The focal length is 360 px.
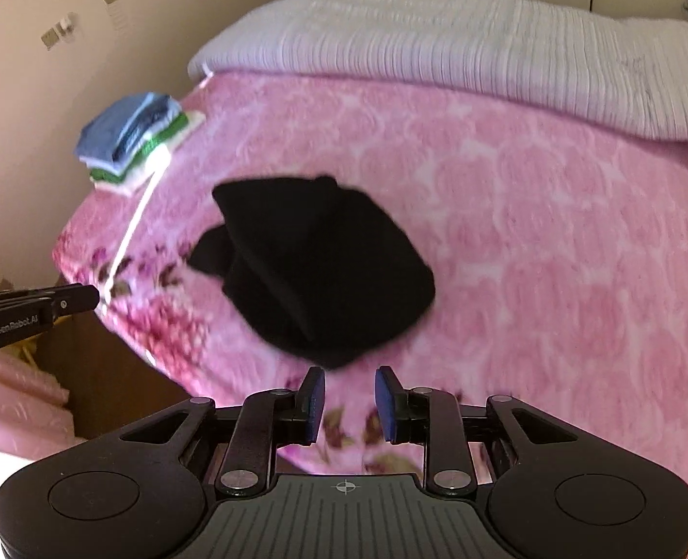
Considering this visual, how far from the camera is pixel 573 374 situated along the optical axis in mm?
384

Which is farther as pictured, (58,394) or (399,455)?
(58,394)

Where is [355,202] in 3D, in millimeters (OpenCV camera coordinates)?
(17, -115, 531)

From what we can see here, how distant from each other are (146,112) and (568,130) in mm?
962

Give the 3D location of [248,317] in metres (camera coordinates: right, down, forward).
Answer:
(-0.136, 0.054, 0.501)

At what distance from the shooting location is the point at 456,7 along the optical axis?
0.773m

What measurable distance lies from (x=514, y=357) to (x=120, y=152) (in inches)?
35.22

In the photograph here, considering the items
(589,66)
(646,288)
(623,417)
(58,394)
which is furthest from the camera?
(58,394)

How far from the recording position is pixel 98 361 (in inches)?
48.92

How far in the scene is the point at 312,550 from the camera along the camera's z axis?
39mm

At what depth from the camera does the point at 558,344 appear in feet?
1.355

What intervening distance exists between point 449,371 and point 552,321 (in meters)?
0.162

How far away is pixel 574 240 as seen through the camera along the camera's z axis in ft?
1.604

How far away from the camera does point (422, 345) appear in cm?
45.9

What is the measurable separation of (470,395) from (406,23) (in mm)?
877

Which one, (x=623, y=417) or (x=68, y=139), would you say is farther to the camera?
(x=68, y=139)

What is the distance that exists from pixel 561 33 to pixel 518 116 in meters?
0.341

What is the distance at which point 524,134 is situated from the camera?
2.049ft

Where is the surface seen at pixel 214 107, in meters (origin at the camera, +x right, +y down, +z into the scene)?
(-0.374, -0.502, 0.919)

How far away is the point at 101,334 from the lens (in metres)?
1.306

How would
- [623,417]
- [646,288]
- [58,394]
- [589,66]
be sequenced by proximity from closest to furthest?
1. [623,417]
2. [646,288]
3. [589,66]
4. [58,394]

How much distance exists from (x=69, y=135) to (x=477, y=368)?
6.251ft

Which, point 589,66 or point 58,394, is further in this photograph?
point 58,394
